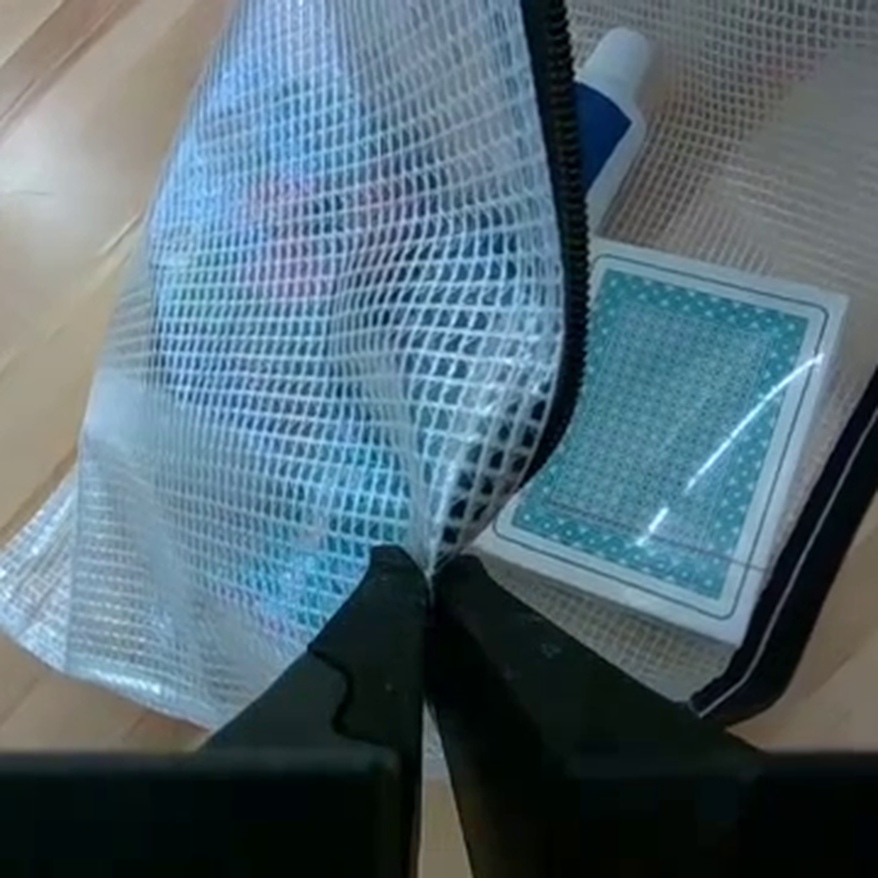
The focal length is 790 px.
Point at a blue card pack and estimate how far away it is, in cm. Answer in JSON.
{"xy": [676, 452], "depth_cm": 20.4}
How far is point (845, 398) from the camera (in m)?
0.207
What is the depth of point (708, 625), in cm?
19.3
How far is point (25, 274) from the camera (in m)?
0.271
